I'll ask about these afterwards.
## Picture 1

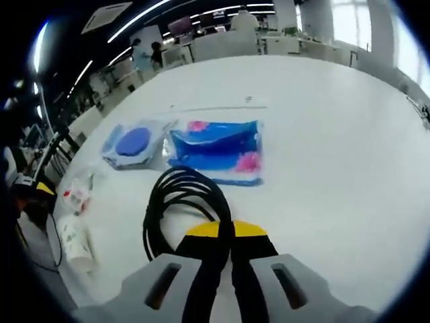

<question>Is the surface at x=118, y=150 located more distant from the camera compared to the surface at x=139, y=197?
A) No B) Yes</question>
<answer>B</answer>
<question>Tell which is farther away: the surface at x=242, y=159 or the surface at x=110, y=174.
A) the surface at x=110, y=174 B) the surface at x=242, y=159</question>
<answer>A</answer>
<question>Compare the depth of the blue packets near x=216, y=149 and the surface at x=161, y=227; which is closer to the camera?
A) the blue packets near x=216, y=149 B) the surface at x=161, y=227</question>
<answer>B</answer>
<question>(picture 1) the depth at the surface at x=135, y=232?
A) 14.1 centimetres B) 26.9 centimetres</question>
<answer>A</answer>
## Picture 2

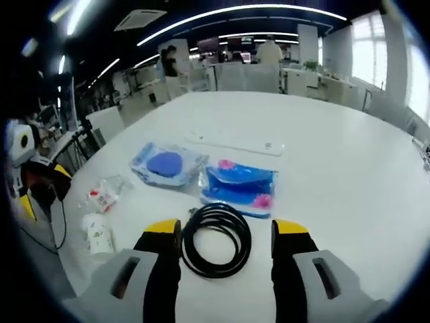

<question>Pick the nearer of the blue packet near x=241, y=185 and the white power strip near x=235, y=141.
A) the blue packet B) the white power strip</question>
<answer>A</answer>
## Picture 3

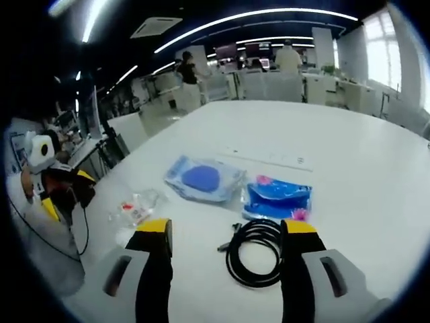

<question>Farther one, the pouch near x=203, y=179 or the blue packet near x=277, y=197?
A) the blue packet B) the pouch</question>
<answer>B</answer>
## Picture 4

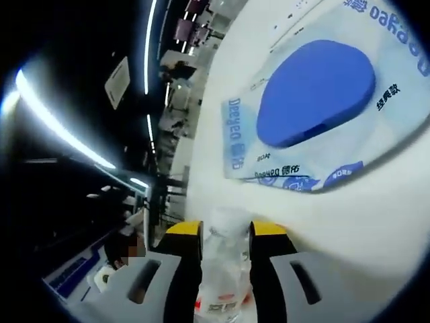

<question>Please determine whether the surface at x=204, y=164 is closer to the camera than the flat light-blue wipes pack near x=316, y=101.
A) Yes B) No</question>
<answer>B</answer>
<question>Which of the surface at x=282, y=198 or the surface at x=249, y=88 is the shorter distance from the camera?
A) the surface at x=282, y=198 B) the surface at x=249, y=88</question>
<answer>A</answer>
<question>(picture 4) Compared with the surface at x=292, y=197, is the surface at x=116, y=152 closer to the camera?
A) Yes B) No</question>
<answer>B</answer>
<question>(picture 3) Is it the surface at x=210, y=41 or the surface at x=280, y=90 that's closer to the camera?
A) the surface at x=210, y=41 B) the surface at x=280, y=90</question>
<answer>B</answer>
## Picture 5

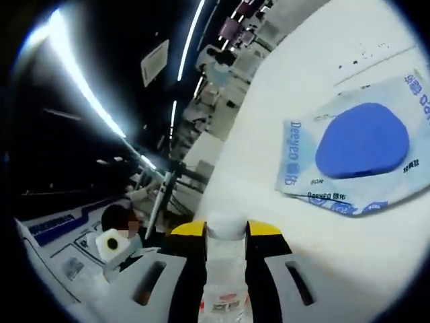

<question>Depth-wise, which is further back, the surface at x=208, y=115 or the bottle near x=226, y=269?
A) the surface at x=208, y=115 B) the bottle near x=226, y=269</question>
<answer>A</answer>
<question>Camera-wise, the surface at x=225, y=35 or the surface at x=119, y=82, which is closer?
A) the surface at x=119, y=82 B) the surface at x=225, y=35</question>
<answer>A</answer>
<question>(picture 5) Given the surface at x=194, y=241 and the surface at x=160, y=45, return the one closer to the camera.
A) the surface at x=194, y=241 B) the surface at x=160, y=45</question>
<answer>A</answer>
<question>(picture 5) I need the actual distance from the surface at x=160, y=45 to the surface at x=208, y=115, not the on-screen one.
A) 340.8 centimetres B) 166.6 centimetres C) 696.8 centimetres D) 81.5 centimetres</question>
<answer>A</answer>
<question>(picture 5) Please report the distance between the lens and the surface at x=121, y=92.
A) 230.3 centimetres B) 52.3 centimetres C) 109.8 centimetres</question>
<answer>A</answer>
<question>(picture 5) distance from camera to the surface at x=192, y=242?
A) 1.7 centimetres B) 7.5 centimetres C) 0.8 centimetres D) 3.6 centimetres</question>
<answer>B</answer>
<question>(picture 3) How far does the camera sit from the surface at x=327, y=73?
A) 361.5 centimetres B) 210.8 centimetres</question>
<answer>B</answer>
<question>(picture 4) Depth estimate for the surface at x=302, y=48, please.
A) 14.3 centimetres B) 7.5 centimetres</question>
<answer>B</answer>
